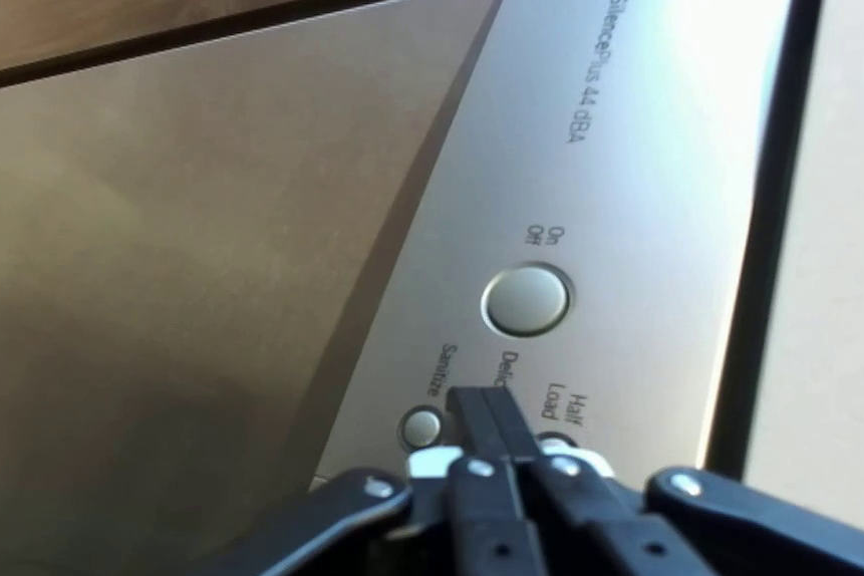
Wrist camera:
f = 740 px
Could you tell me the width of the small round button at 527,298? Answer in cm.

About 2.3 centimetres.

